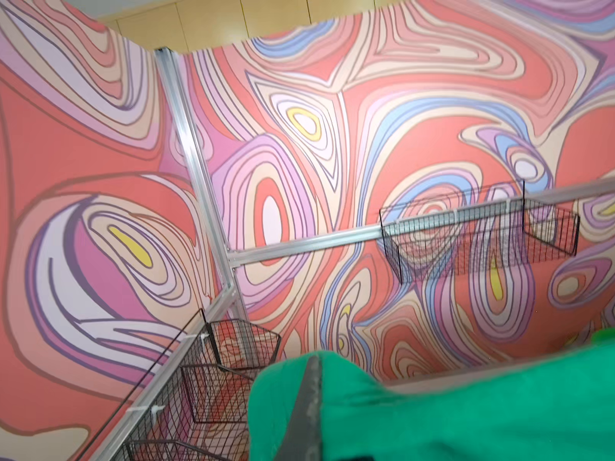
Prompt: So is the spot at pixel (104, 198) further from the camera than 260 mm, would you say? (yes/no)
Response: Yes

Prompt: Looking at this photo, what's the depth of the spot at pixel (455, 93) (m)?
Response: ~0.629 m

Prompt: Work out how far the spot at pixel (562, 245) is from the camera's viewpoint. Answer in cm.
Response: ~68.5 cm

